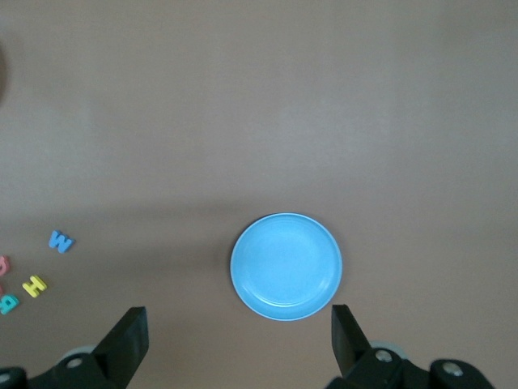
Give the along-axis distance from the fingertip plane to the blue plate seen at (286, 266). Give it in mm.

394mm

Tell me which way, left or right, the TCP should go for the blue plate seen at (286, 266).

Right

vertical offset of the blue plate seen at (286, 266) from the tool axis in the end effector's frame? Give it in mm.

Down: 114mm

